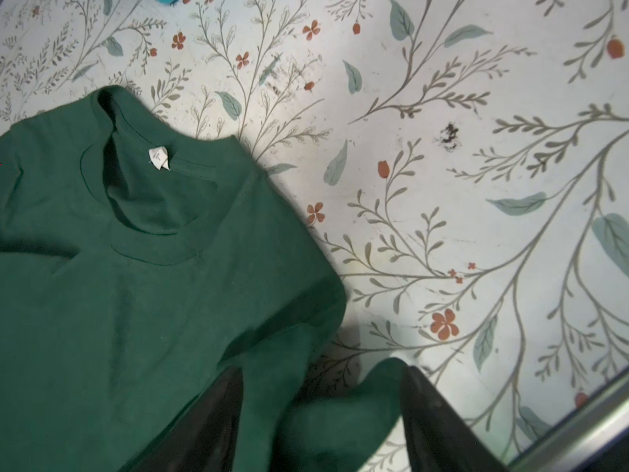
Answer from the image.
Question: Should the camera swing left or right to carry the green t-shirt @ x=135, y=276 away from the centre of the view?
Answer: right

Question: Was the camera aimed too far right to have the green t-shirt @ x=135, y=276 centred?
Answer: yes

